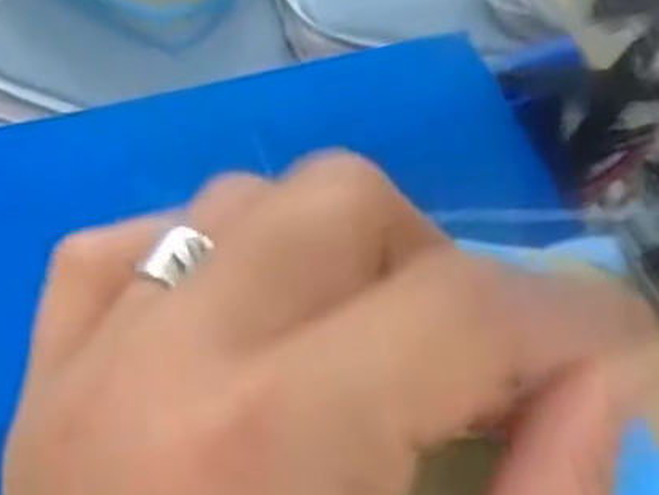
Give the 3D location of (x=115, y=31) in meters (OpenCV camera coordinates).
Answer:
(-0.165, -0.167, 0.773)

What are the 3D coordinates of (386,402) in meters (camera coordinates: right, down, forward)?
(0.007, 0.020, 0.127)

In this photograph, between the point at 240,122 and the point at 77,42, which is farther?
the point at 240,122

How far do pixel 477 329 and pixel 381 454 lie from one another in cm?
2.4

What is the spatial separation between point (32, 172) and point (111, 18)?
0.133 meters

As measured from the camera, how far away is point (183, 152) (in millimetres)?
845

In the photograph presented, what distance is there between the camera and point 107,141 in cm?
80.8

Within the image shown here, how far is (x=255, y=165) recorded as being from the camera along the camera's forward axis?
0.863m

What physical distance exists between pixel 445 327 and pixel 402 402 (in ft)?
0.044

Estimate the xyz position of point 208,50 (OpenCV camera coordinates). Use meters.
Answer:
(-0.096, -0.157, 0.799)

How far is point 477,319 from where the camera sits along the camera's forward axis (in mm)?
139

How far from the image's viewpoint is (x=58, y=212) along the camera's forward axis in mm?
788

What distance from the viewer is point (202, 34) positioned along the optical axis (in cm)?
79.4

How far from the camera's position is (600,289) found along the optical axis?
158 mm

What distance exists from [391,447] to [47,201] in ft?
2.290

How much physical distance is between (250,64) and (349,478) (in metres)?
0.720

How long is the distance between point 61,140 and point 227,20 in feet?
0.534

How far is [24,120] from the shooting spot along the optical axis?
778 mm

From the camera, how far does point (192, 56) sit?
0.794 metres
